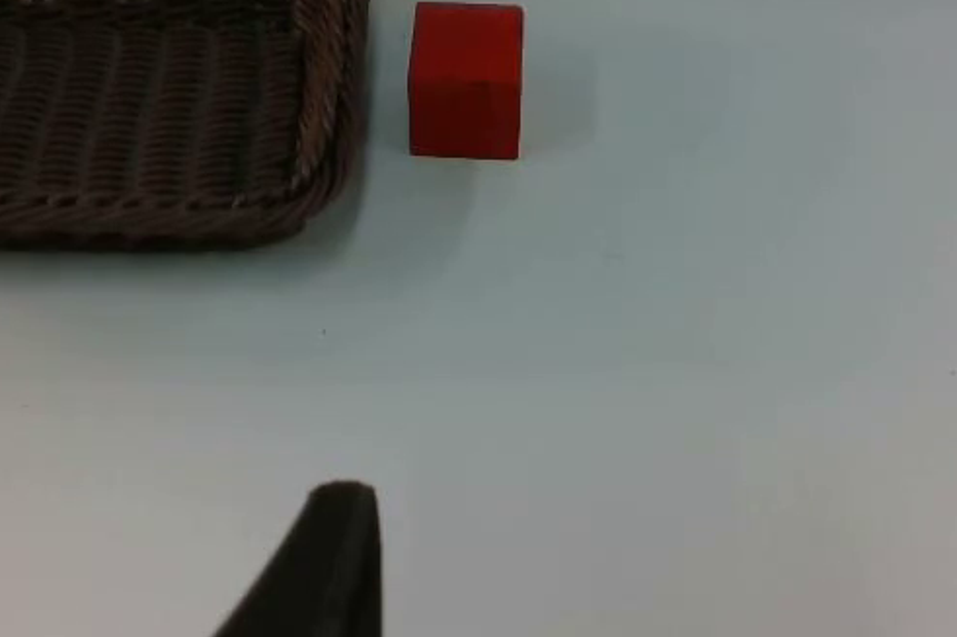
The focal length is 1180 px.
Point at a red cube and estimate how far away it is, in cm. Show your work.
Pixel: (466, 43)
Edge pixels: (463, 156), (468, 4)
Size in the image = √((468 - 463)² + (156 - 4)²) = 152 px
Physical size ≈ 6.6 cm
Depth = focal length · physical size / size in the image = 1180 · 6.6 / 152 = 51.2 cm
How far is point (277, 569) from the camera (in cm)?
9.6
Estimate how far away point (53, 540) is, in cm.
41.1
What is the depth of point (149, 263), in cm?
48.9
